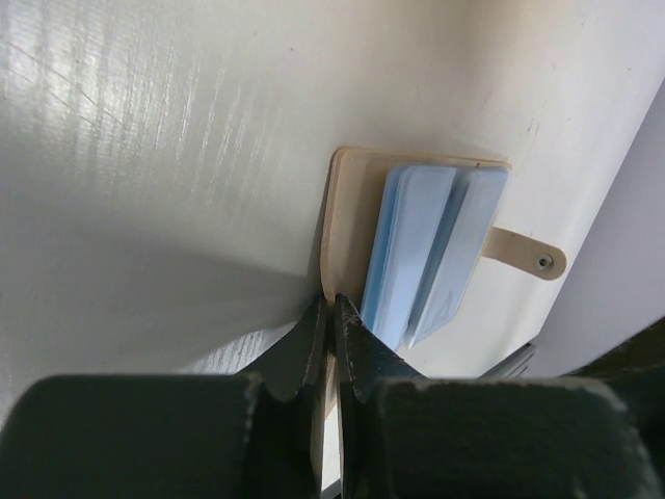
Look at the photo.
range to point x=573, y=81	26.7 centimeters.
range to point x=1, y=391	7.9 centimeters.
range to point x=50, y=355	8.3 centimeters.
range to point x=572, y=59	24.8 centimeters.
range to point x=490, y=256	25.8 centimeters.
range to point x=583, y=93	29.7 centimeters.
